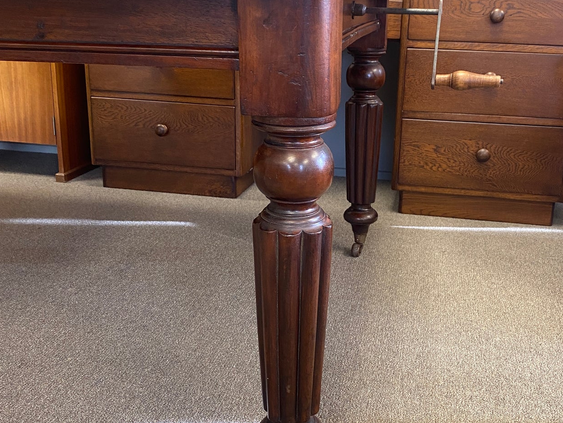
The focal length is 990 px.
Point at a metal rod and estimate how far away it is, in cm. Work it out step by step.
Location: (389, 11)
Endpoints: (352, 9), (437, 12)
Apparent size = sqrt((437 - 352)^2 + (12 - 9)^2) = 85 px
True size ≈ 16.9 cm
Distance from the camera = focal length * true size / apparent size = 990 * 16.9 / 85 = 196.8 cm
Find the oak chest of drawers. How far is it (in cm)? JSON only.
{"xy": [492, 122], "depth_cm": 290.3}
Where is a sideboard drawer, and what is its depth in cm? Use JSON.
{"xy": [510, 99], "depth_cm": 287.4}
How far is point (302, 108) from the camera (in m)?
1.685
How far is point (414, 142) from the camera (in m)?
2.965
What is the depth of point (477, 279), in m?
2.595
